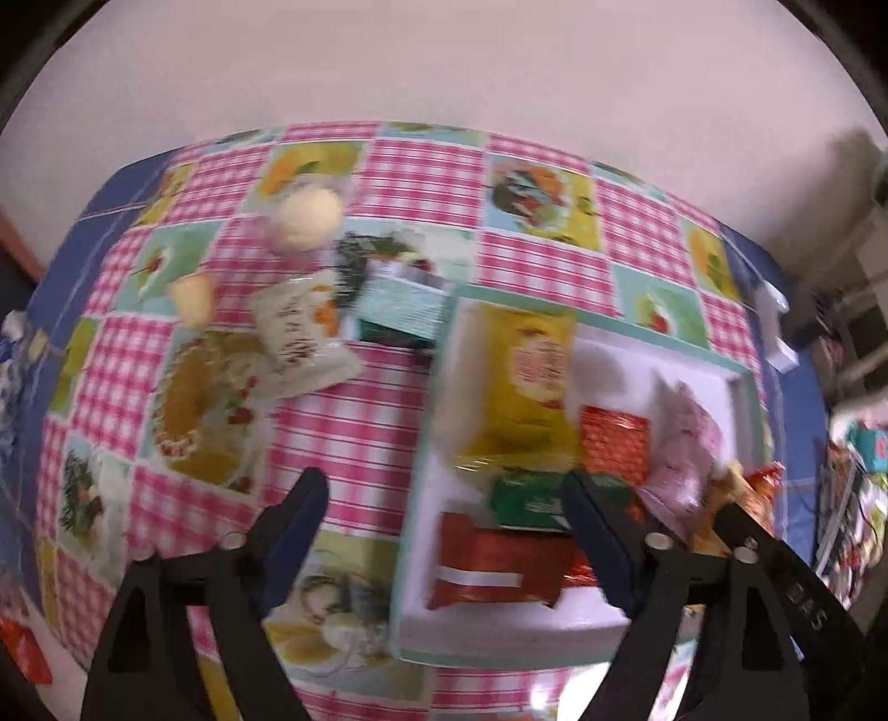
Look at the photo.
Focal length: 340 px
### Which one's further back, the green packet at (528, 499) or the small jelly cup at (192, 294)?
the small jelly cup

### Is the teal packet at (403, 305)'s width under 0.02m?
no

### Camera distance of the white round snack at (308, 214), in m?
0.223m

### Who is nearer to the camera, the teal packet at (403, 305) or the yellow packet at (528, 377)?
the yellow packet

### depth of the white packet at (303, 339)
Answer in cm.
20.5cm

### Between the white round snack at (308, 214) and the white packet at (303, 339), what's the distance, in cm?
10.2cm

